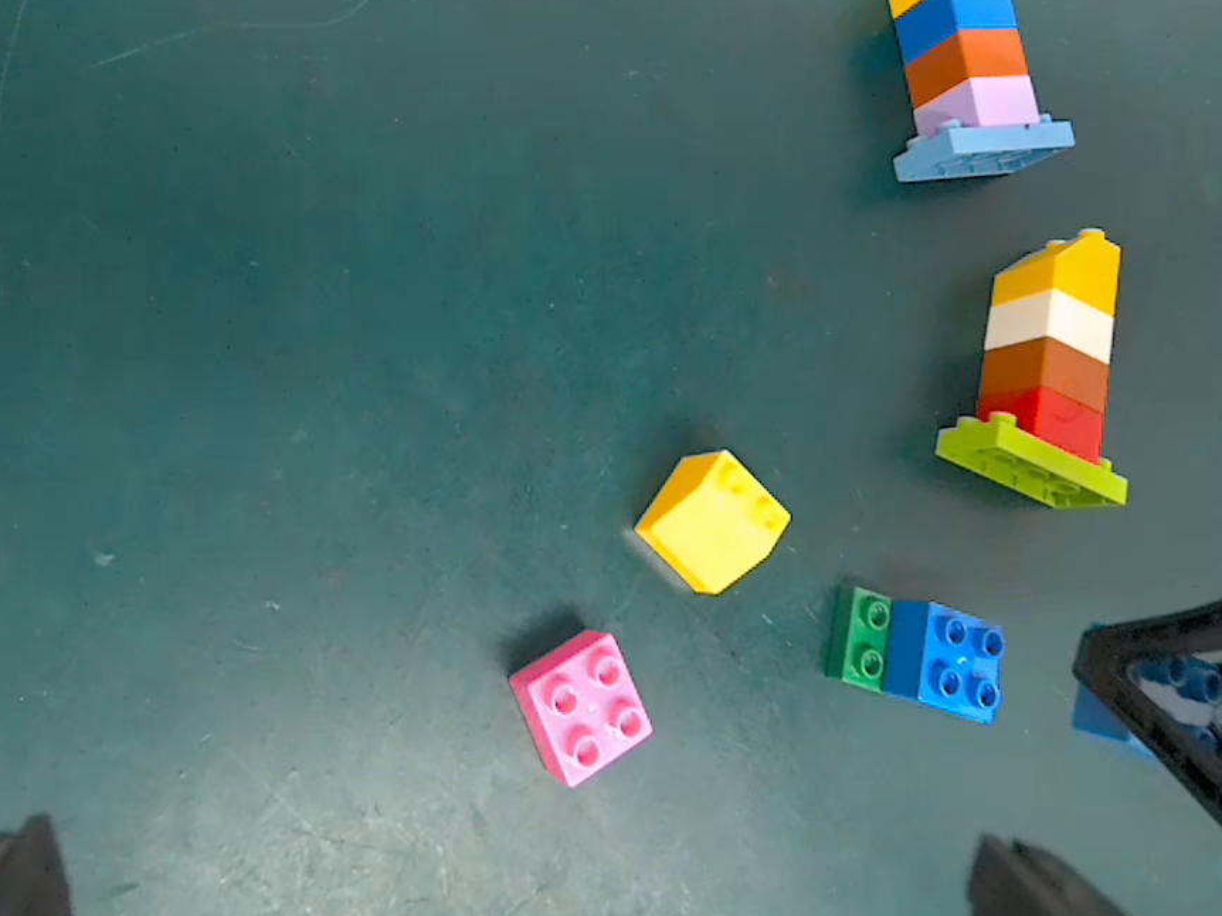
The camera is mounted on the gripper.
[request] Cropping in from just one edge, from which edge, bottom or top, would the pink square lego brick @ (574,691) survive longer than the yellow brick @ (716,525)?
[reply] top
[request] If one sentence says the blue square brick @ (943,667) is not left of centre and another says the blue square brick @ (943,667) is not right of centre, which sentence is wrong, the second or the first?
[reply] the second
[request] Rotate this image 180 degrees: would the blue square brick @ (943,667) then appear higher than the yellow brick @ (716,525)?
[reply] yes
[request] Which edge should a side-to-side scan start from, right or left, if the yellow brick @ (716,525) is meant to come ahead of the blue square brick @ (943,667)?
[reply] left
